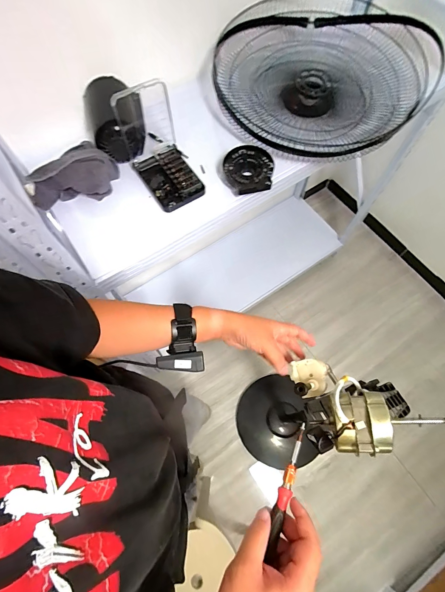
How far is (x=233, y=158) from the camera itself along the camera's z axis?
28.16 inches

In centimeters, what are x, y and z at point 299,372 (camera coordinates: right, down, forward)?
(12.4, 12.6, 45.9)

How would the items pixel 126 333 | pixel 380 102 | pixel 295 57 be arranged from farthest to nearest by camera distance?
pixel 295 57, pixel 380 102, pixel 126 333

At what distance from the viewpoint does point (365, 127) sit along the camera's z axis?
2.609ft

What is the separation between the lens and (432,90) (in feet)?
2.35

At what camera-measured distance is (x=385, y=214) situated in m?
1.64

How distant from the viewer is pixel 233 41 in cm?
87.1

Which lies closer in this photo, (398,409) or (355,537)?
(398,409)

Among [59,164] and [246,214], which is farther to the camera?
[246,214]

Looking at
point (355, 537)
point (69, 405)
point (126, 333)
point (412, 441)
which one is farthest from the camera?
point (412, 441)

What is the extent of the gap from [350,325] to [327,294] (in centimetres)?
19.9

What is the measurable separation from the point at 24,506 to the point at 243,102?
1.01m

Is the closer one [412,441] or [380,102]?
[380,102]

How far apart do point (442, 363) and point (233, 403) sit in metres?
1.07

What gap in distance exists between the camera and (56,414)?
23.1 centimetres

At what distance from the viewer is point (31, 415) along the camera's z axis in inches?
8.15

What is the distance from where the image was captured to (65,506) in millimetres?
207

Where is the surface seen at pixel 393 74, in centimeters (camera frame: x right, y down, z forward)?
(42.9, -55.0, 78.5)

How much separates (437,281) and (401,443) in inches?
35.66

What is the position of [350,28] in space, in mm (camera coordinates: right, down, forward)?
(368, -761, 908)

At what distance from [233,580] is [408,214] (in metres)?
1.81

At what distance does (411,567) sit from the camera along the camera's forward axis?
1.06 m

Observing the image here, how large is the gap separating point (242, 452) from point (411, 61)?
144.1 centimetres
